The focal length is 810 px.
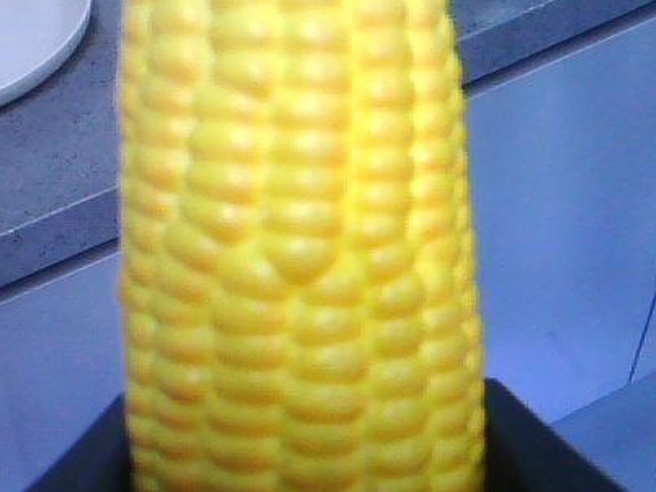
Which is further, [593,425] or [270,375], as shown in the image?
[593,425]

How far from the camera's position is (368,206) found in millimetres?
87

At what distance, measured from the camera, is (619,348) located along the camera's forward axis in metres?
1.082

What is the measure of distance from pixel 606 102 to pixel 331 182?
65.5 centimetres

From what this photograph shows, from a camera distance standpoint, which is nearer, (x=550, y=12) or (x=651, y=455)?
(x=550, y=12)

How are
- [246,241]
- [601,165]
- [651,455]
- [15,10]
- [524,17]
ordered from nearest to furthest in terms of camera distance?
[246,241]
[524,17]
[15,10]
[601,165]
[651,455]

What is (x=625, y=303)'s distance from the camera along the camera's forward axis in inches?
38.83

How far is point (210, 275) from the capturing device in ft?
0.287

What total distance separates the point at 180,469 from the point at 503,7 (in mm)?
539

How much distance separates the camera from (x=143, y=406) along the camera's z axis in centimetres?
9.6

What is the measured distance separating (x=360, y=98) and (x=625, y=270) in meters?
0.903

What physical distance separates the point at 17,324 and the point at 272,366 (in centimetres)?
51.8

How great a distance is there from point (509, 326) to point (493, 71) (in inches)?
15.04

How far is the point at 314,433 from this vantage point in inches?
3.46

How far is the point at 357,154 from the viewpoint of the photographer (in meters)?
0.086

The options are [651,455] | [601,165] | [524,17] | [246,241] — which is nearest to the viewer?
[246,241]

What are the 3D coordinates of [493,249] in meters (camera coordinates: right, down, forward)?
(0.156, 0.004, 0.768)

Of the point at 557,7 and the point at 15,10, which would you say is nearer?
the point at 557,7

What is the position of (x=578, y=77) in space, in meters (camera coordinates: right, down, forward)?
(0.198, -0.134, 0.647)

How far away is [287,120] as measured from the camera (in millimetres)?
84

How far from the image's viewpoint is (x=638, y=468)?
3.990ft

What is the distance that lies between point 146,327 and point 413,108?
4.0cm

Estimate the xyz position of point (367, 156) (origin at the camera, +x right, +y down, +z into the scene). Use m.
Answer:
(0.004, -0.010, 0.086)
